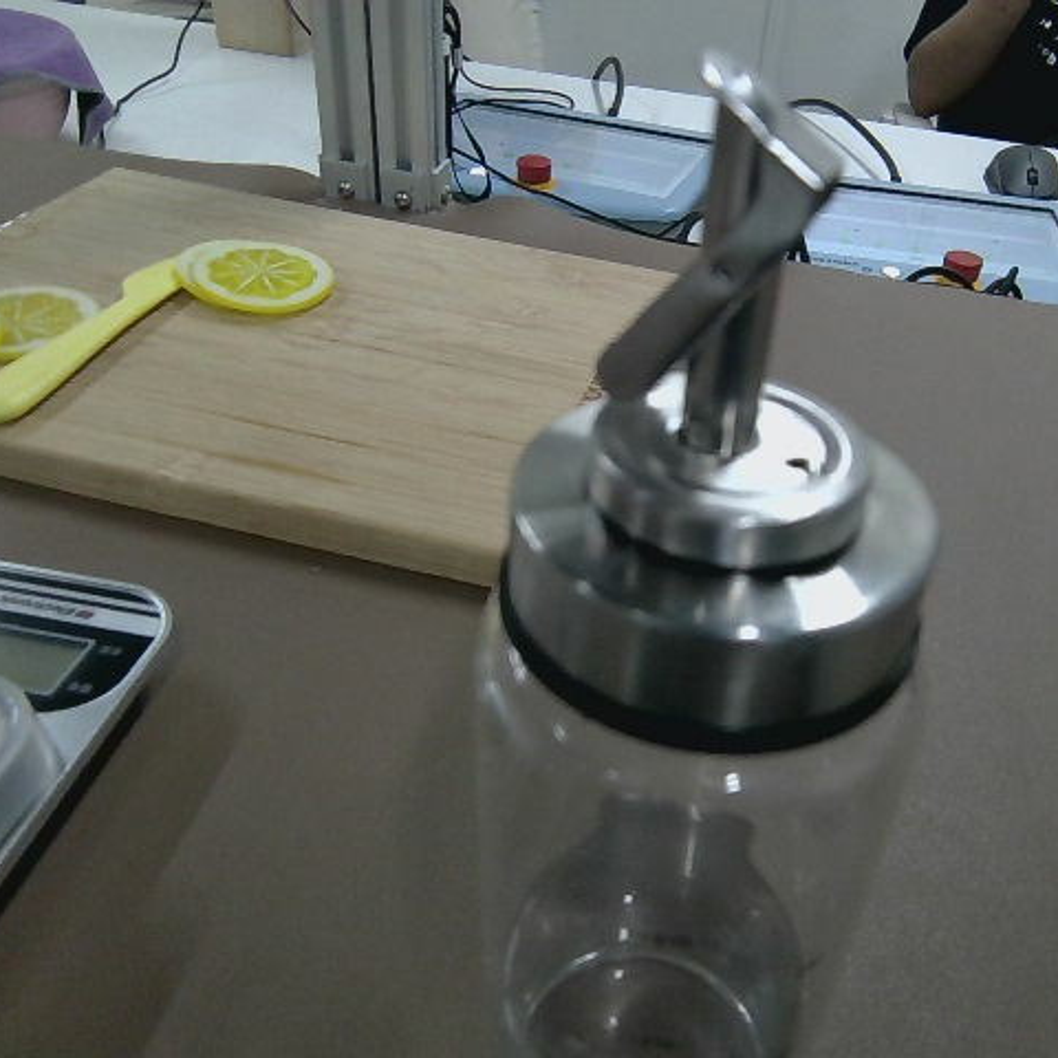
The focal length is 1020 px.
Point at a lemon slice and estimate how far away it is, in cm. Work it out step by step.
Position in the image: (232, 274)
Edge pixels: (179, 272), (333, 283)
Size in pixels = √((333 - 179)² + (283 - 272)²) = 154 px
Actual size ≈ 6.5 cm
Distance from the camera = focal length × actual size / size in pixels = 1020 × 6.5 / 154 = 43.1 cm
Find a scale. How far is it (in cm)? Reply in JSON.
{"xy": [56, 649], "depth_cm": 27.8}
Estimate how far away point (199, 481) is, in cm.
35.0
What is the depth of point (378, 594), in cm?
33.9
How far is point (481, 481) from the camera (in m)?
0.366
